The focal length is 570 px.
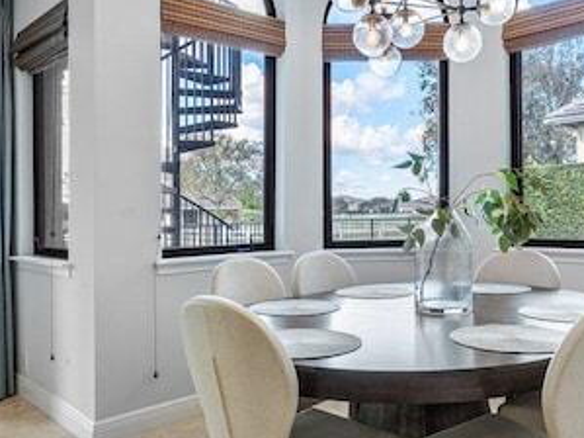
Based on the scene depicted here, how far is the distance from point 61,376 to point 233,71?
2012 mm

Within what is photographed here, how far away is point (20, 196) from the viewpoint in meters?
3.66

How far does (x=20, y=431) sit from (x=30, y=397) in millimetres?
448

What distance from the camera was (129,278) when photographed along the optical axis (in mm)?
2963

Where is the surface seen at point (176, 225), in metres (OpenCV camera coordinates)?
(-0.64, 0.04, 3.29)

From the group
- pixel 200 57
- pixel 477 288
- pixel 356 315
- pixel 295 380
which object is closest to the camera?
pixel 295 380

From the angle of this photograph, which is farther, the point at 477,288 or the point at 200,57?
the point at 200,57

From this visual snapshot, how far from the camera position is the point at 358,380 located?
1.47 m

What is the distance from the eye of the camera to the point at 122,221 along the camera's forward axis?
9.63 feet

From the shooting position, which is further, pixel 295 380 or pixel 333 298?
pixel 333 298

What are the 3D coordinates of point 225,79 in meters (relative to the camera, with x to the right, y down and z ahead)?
(-0.40, -0.86, 3.54)

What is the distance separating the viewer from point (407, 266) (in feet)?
12.5

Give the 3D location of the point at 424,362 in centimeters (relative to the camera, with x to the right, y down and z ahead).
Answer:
(36, 38, 151)

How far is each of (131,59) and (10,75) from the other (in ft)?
3.80

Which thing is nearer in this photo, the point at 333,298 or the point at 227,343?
the point at 227,343

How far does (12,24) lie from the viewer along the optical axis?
3.64 meters

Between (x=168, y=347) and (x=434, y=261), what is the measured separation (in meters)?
1.64

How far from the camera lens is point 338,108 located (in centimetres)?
392

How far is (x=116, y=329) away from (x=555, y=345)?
2.10 metres

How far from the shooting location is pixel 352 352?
1631 millimetres

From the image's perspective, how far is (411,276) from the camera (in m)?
3.78

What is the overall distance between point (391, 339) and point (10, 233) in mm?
2764

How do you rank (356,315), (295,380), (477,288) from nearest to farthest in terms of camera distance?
(295,380), (356,315), (477,288)
